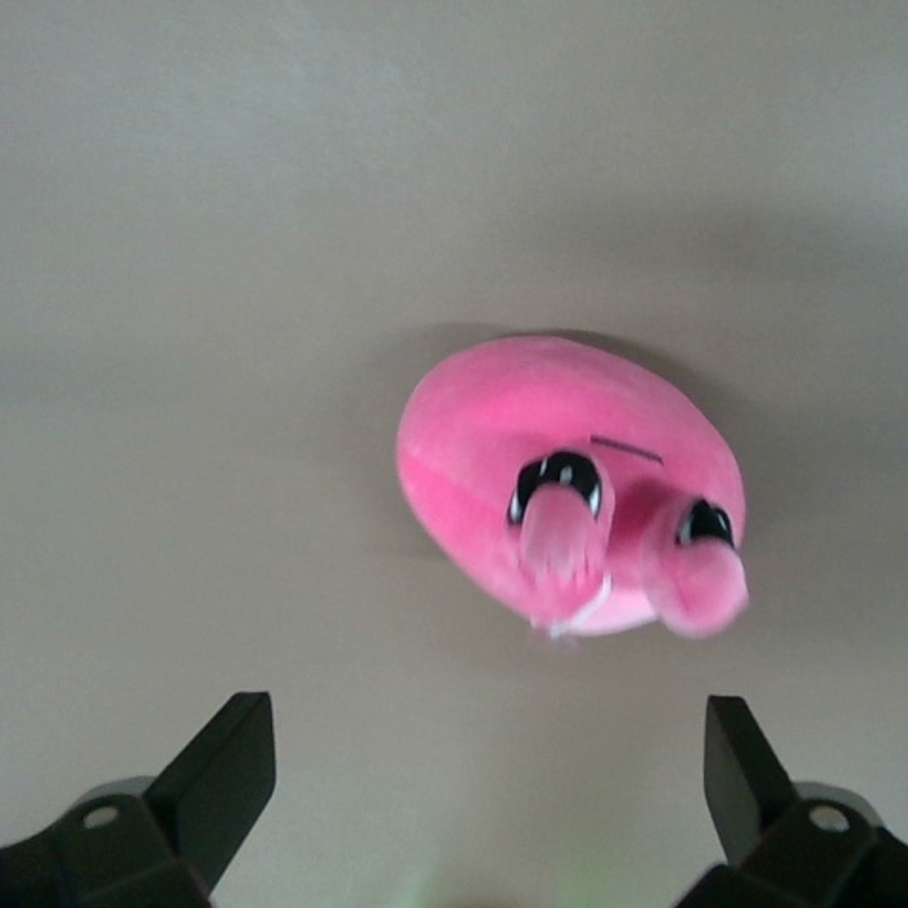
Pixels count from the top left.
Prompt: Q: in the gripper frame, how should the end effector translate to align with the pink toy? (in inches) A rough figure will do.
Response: 1 inch right; 2 inches up

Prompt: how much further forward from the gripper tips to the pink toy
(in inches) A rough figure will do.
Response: 6 inches

